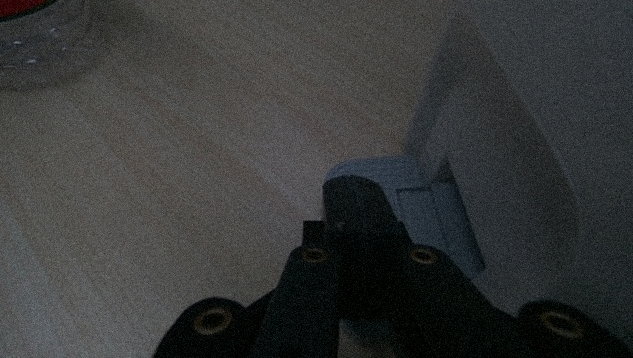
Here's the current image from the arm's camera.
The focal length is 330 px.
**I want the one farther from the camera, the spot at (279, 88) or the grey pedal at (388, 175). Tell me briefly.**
The spot at (279, 88), I'd say.

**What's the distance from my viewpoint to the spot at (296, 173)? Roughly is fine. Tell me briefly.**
I'd estimate 141mm.

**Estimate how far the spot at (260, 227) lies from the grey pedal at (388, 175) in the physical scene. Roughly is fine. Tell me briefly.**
Just about 52mm.

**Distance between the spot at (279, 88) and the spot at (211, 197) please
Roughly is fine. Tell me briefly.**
approx 76mm

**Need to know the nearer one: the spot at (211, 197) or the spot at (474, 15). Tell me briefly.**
Going with the spot at (474, 15).

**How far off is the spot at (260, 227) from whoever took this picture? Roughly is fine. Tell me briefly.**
Somewhere near 124mm.

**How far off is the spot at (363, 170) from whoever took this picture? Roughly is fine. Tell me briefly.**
Depth: 114mm.

